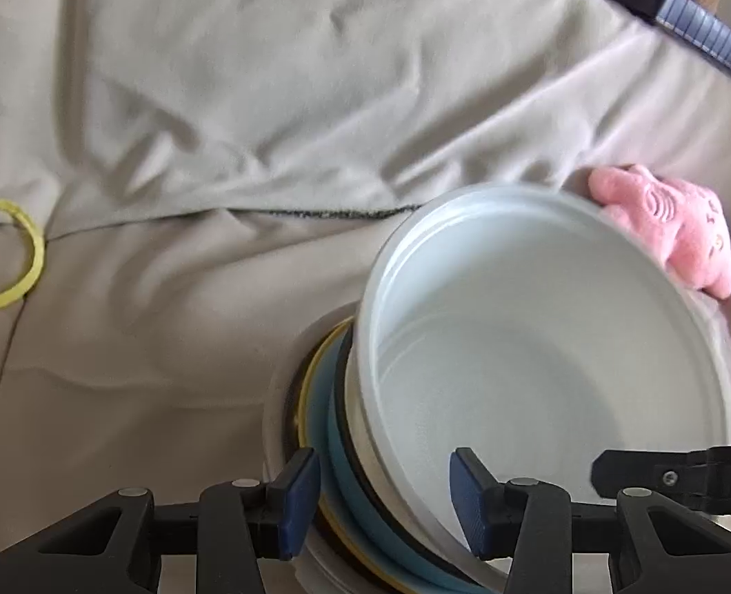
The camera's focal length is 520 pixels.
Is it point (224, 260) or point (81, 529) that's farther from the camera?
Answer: Point (224, 260)
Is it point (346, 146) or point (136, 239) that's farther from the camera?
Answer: Point (346, 146)
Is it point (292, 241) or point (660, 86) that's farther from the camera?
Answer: Point (660, 86)
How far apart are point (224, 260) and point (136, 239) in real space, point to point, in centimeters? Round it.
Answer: 8 centimetres
